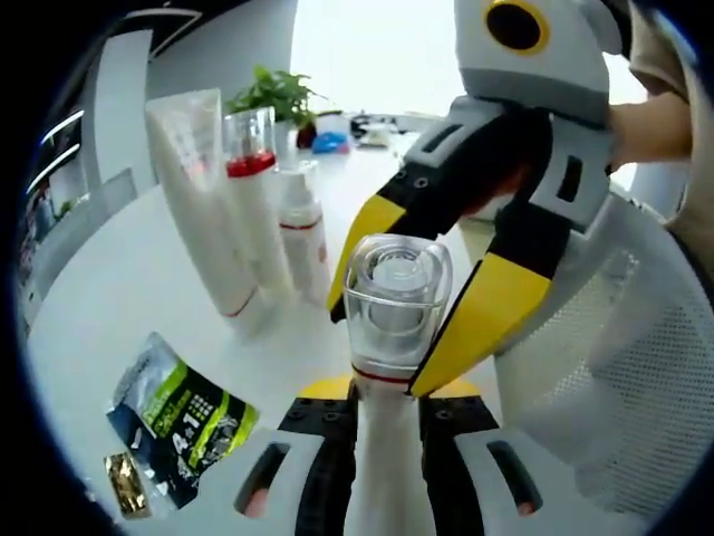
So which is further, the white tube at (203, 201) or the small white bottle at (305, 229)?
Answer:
the small white bottle
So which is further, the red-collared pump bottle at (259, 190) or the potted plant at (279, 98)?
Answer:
the potted plant
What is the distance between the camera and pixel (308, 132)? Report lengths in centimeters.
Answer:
75.7 cm
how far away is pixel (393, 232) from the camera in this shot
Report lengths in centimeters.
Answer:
8.3 cm
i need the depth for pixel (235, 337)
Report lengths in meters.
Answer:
0.169 m
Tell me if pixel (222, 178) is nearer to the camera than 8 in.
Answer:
yes
